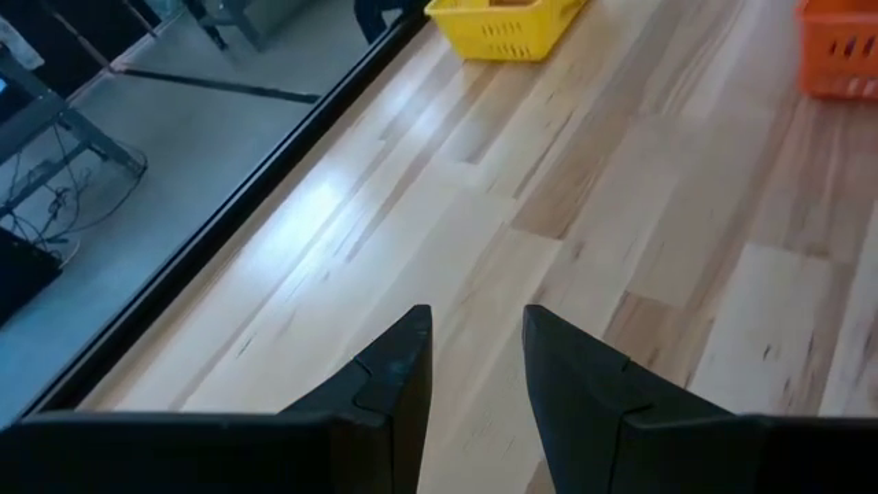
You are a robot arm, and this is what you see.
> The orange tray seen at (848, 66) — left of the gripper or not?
nope
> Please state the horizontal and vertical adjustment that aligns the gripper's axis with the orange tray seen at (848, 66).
right 207 millimeters, up 68 millimeters
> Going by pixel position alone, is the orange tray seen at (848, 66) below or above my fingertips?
above
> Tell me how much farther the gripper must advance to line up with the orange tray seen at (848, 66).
160 millimeters
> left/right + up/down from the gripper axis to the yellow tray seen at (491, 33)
right 31 millimeters, up 101 millimeters
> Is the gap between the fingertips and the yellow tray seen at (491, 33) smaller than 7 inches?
nope
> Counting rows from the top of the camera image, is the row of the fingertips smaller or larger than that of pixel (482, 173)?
larger
